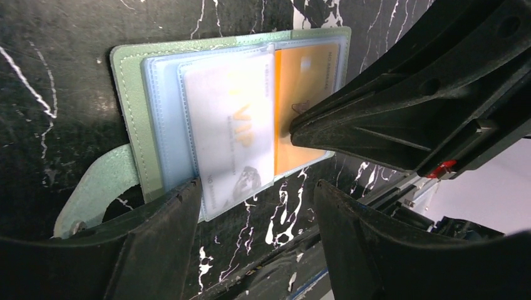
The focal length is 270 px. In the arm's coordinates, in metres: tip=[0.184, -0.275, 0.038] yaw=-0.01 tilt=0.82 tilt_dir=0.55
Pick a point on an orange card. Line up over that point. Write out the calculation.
Orange card: at (307, 64)
Where the gripper would land: (235, 171)
Error right in the image ≈ 0.060 m
Error up in the image ≈ 0.056 m
Image right, in the arm's axes = (cos(yaw), sin(yaw)) = (cos(-0.01), sin(-0.01)) = (1.000, -0.010)
Image up, in the arm's axes = (-sin(yaw), cos(yaw)) = (0.010, 1.000)
Move = error right × image right + error up × image up = 0.060 × (1.000, -0.010) + 0.056 × (0.010, 1.000) = (0.061, 0.055) m
New position = tip + move = (0.184, -0.275) + (0.061, 0.055) = (0.245, -0.220) m
Length of the move = √(0.061² + 0.055²) = 0.082 m
Lined up before moving (within 0.02 m)? 0.082 ≥ 0.02, so no
